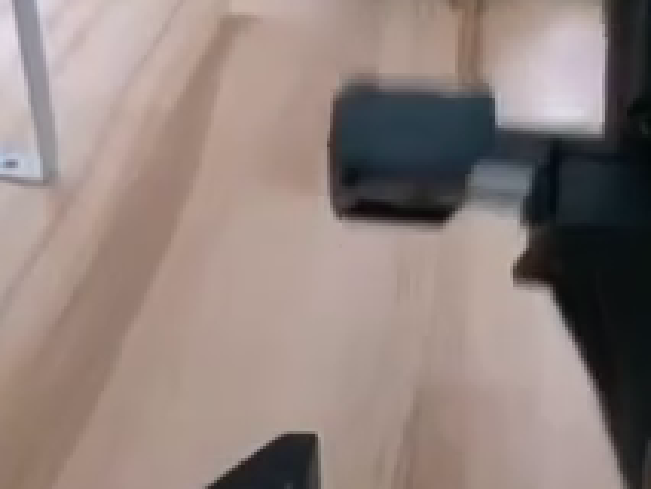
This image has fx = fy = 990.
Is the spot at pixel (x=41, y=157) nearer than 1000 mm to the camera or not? yes
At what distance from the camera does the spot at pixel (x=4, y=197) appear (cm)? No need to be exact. approximately 44 cm
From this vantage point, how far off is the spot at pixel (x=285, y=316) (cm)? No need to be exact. approximately 39 cm
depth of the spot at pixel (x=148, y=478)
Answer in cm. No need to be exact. approximately 33 cm
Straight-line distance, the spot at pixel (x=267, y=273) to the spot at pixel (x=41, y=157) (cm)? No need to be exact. approximately 11 cm
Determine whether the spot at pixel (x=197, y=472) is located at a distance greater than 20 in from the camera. no
